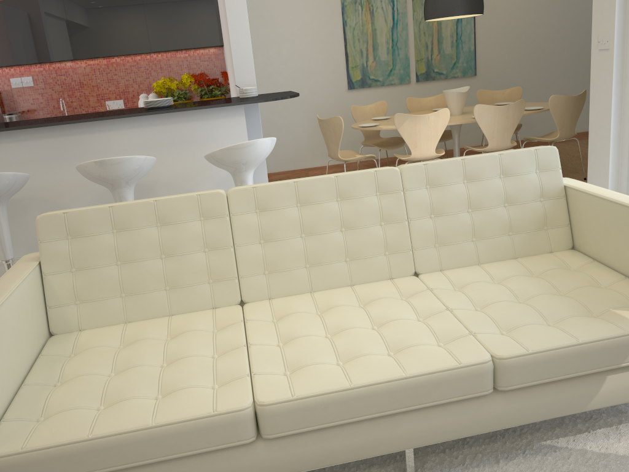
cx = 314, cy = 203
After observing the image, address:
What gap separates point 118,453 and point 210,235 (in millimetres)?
954

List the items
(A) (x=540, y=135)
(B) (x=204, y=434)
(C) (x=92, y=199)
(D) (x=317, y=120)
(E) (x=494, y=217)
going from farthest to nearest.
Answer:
(A) (x=540, y=135)
(D) (x=317, y=120)
(C) (x=92, y=199)
(E) (x=494, y=217)
(B) (x=204, y=434)

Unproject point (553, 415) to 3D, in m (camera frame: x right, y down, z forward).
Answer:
(0.82, 0.72, 1.86)

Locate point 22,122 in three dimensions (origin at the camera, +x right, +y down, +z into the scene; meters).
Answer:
(-2.00, -0.55, 3.72)

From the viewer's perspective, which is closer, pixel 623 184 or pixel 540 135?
pixel 623 184

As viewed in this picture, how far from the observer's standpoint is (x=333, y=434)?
1.72m

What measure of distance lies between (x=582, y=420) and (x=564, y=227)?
2.88ft

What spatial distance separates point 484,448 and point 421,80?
223 inches

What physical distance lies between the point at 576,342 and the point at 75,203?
308 centimetres

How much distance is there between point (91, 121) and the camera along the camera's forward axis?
138 inches

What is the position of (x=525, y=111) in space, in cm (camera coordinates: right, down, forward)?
(212, -93, 546)

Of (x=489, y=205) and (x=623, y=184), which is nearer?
(x=489, y=205)

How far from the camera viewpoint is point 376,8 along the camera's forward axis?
669 centimetres

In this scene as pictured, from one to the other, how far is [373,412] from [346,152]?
4180 mm

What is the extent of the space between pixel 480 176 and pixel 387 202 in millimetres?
456

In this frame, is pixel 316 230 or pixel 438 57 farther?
pixel 438 57

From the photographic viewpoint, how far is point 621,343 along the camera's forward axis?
182cm

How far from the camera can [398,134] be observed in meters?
7.14

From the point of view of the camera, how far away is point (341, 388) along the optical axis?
1.68m

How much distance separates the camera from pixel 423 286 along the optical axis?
2328mm

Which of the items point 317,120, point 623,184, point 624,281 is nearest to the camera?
point 624,281

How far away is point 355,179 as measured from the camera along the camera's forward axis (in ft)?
7.95

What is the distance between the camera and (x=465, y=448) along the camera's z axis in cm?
199
